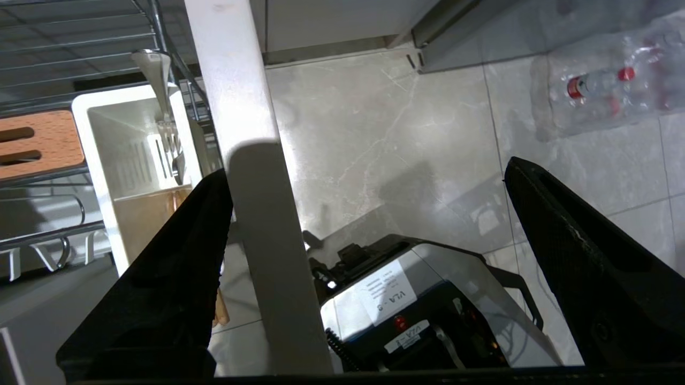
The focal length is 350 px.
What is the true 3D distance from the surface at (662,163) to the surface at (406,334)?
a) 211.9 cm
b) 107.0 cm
b
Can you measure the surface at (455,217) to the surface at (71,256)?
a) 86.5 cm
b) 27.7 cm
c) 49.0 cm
a
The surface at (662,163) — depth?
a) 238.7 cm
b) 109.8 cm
b
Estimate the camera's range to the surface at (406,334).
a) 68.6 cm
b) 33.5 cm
a
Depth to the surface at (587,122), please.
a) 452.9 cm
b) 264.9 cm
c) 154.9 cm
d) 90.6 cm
d
